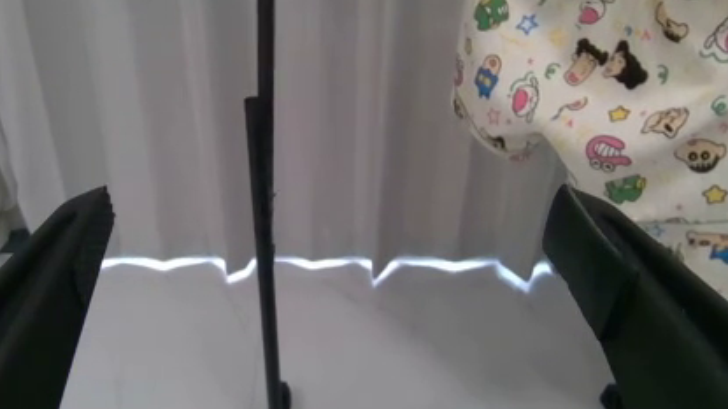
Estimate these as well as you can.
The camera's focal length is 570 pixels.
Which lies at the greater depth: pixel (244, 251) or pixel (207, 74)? Pixel (244, 251)
